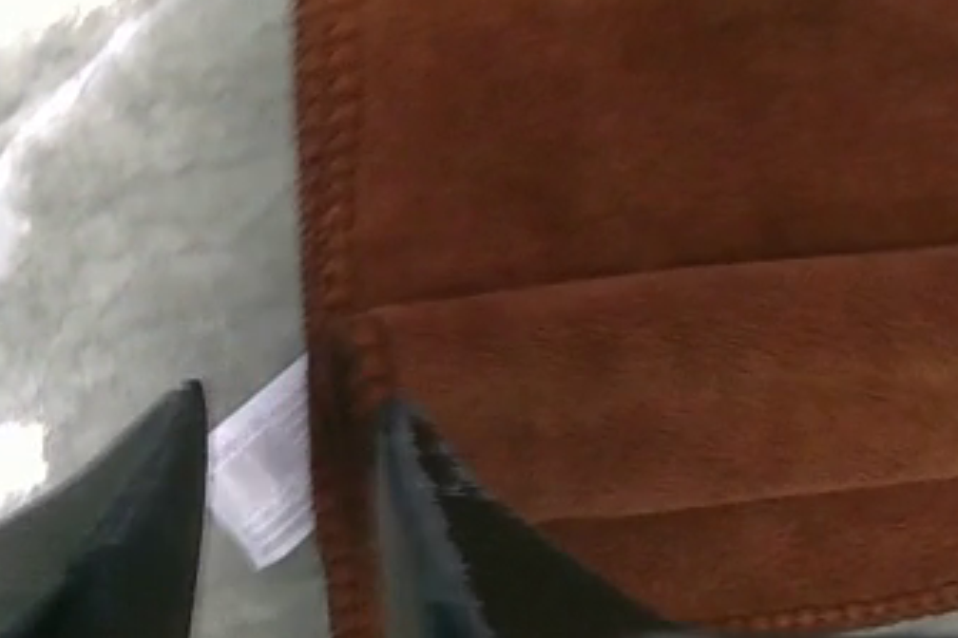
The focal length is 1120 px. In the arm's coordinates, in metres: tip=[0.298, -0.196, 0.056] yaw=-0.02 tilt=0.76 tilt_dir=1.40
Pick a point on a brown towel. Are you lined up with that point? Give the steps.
Brown towel: at (779, 158)
Going straight down, the gripper lands at: (267, 353)
Offset right in the picture ≈ 0.086 m
Offset up in the picture ≈ 0.034 m
Picture right, in the arm's axes = (cos(yaw), sin(yaw)) = (cos(-0.02), sin(-0.02)) = (1.000, -0.020)
Picture up, in the arm's axes = (-sin(yaw), cos(yaw)) = (0.020, 1.000)
Move = offset right × picture right + offset up × picture up = 0.086 × (1.000, -0.020) + 0.034 × (0.020, 1.000) = (0.087, 0.032) m
New position = tip + move = (0.298, -0.196) + (0.087, 0.032) = (0.385, -0.164) m
Distance to move = √(0.087² + 0.032²) = 0.093 m
Lined up (within 0.02 m)? 0.093 ≥ 0.02, so no
